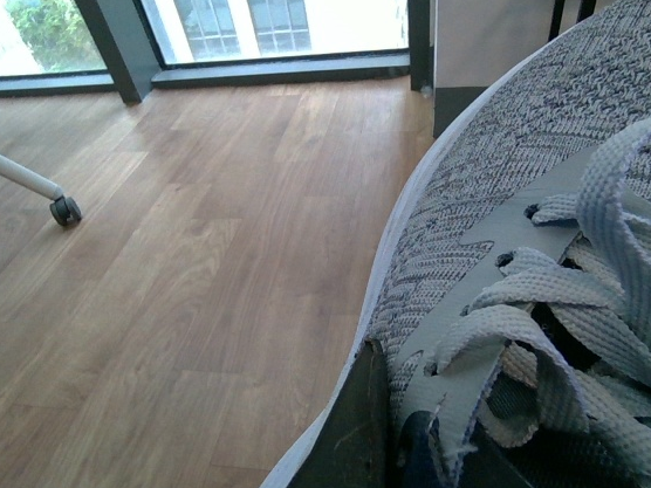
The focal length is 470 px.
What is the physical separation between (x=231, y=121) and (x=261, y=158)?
0.776ft

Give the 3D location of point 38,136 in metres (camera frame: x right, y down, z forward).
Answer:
(-0.816, -0.306, 1.354)

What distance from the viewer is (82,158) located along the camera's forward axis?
1.23 m

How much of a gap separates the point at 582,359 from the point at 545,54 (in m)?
0.10

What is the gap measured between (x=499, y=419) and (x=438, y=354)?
0.050 feet

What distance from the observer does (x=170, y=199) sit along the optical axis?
104.2cm

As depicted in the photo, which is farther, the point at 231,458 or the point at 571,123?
the point at 231,458

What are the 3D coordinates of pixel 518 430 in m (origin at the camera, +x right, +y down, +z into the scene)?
(0.032, 0.031, 0.075)

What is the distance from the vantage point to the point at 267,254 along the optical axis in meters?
0.86

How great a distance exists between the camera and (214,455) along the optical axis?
23.86 inches

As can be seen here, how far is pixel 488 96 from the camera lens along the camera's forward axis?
0.14 m

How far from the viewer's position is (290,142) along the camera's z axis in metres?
1.15

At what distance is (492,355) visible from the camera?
7.0 centimetres

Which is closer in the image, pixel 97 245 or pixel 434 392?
pixel 434 392

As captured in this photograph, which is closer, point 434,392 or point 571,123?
point 434,392

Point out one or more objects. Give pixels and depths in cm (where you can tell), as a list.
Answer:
- caster [64,210]: 101.5 cm
- laces [577,307]

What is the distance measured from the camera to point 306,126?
46.94 inches

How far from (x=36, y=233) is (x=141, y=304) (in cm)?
38.2
